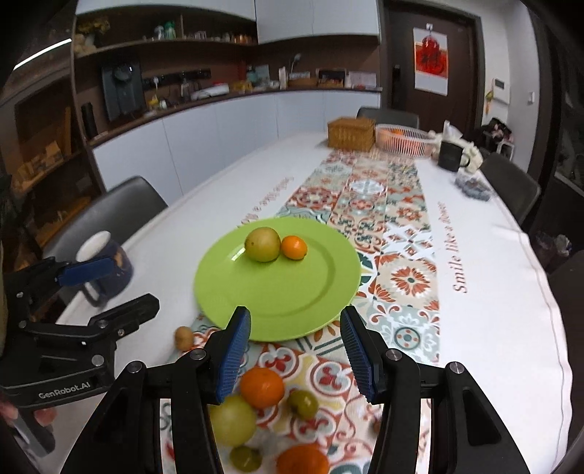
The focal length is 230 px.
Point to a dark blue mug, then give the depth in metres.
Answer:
(122, 275), 0.287 metres

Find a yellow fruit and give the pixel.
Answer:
(234,419)

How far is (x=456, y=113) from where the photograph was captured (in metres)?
1.428

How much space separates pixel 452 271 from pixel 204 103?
137.0cm

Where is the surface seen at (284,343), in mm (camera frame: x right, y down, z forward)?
(-11, 99, 229)

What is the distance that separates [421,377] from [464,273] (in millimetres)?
301

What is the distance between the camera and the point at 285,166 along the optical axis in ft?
2.069

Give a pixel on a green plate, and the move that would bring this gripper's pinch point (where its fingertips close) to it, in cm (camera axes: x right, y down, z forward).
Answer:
[292, 299], offset (-0.5, 2.2, 13.9)

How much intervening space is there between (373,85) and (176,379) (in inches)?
85.17

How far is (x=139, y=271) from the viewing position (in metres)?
0.328

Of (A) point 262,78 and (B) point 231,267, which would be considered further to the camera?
(A) point 262,78

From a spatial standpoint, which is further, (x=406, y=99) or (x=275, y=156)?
(x=406, y=99)

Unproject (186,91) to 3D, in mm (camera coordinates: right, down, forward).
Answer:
(-761, -1113, 1139)

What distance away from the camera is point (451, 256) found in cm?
30.8

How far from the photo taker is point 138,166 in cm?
78.8

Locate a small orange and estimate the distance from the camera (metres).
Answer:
(294, 247), 0.302 metres

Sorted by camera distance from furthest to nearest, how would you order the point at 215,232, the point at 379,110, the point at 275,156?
1. the point at 379,110
2. the point at 275,156
3. the point at 215,232

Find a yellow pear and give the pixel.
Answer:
[263, 243]

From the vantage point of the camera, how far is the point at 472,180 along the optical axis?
48.5 centimetres

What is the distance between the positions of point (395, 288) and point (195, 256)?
312 mm

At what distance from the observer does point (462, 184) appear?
489 mm

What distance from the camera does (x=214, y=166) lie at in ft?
4.095
